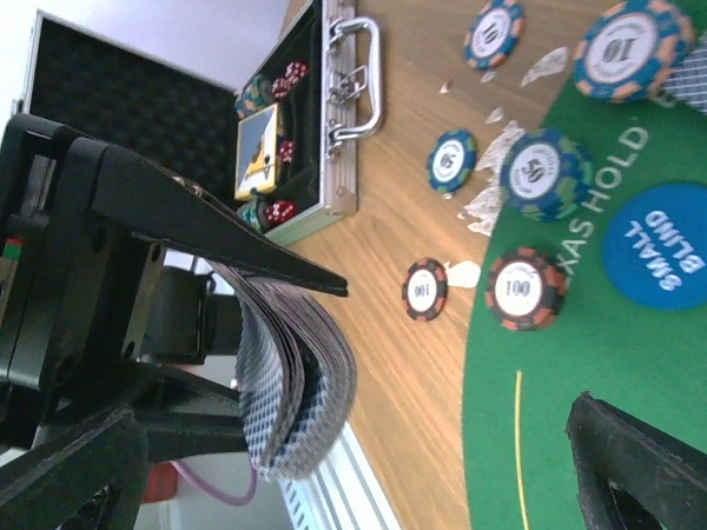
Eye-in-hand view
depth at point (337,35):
373 mm
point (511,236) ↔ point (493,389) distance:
81 mm
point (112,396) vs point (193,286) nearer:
point (112,396)
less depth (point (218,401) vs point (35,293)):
point (35,293)
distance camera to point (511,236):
240 mm
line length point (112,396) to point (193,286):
280 mm
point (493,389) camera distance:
239 mm
